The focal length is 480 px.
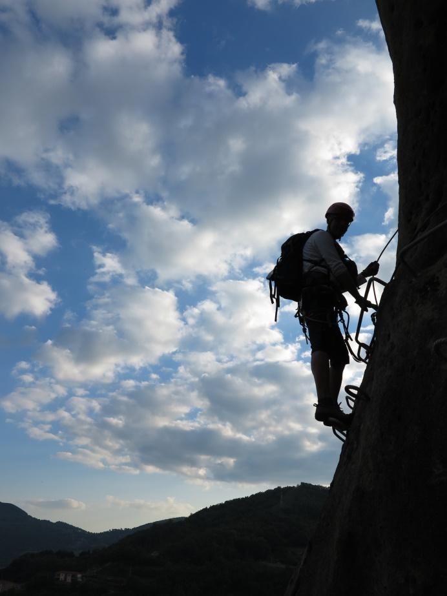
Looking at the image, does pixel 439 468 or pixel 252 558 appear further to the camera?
pixel 252 558

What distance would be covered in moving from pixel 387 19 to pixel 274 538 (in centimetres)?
7630

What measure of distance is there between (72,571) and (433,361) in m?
73.2

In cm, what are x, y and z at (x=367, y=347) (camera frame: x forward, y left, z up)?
(370, -111, -38)

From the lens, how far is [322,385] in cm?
391

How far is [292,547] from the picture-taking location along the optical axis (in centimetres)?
6962

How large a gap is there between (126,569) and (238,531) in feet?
60.0

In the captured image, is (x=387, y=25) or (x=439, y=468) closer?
(x=439, y=468)

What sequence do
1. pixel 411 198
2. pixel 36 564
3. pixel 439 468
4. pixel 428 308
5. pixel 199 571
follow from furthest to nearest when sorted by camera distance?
1. pixel 36 564
2. pixel 199 571
3. pixel 411 198
4. pixel 428 308
5. pixel 439 468

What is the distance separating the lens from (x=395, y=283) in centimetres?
335

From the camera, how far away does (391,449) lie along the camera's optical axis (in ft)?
8.94

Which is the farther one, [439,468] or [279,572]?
[279,572]

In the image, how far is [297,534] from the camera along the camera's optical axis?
234ft

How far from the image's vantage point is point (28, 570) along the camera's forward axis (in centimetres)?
7138

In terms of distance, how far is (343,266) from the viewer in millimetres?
4039

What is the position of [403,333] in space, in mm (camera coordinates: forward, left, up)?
(2975, -1112, -220)

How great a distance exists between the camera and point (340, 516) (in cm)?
308

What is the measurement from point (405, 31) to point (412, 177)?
1.09 meters

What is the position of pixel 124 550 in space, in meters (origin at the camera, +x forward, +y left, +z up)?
(68.56, 14.03, -35.97)

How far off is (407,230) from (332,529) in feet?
6.87

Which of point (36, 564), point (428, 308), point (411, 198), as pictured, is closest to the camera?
point (428, 308)

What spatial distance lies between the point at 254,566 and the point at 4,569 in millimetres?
41607

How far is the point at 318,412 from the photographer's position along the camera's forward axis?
12.6 ft
